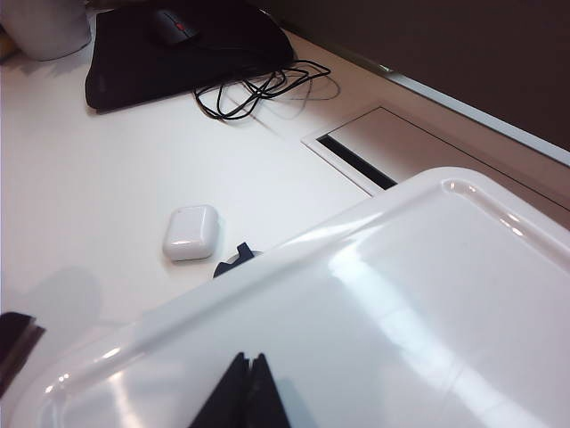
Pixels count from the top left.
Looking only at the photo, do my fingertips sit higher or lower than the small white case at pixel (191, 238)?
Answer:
Lower.
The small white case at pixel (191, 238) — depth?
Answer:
Around 340 mm.
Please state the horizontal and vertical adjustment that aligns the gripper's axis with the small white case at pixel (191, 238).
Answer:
79 mm left / 114 mm down.
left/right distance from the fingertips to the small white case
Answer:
79 mm left.
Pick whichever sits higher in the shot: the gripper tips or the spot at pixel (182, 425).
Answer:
The gripper tips.
